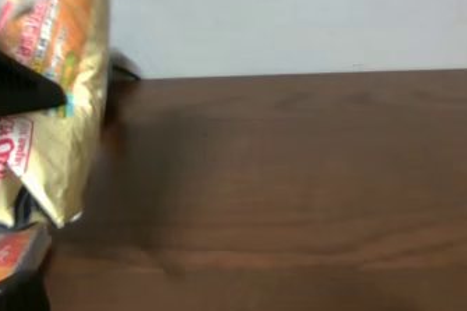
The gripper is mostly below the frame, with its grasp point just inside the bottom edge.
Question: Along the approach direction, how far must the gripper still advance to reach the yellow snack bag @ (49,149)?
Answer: About 15.7 centimeters.

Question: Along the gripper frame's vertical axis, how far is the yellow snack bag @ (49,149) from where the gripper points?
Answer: 3.8 centimeters down.

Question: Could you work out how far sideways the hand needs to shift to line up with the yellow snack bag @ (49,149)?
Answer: 12.6 centimeters left.

